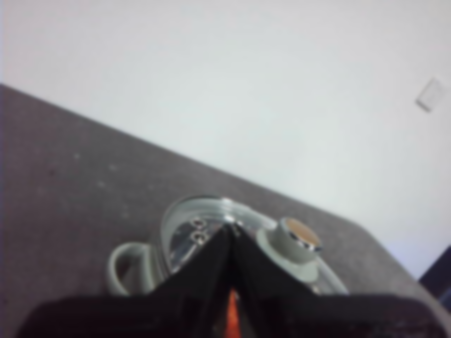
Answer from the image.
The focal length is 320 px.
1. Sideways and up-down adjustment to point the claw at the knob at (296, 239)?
right: 59 mm, then down: 88 mm
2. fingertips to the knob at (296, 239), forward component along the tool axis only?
133 mm
